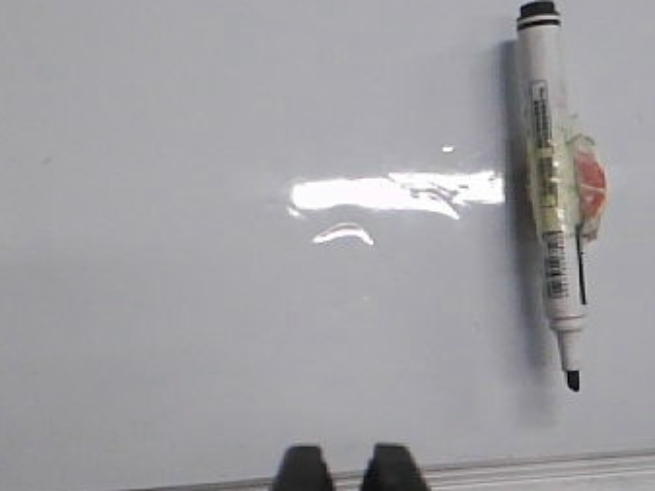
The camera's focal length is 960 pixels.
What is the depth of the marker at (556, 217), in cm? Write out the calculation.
Physical size ~ 13.8 cm
Opposite edges: (537, 3), (573, 391)
Apparent size = sqrt((573 - 537)**2 + (391 - 3)**2) = 390 px
Distance from the camera = focal length * physical size / apparent size = 960 * 13.8 / 390 = 34.0 cm
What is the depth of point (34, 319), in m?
0.337
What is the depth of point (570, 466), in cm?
36.0
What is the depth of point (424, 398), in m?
0.353
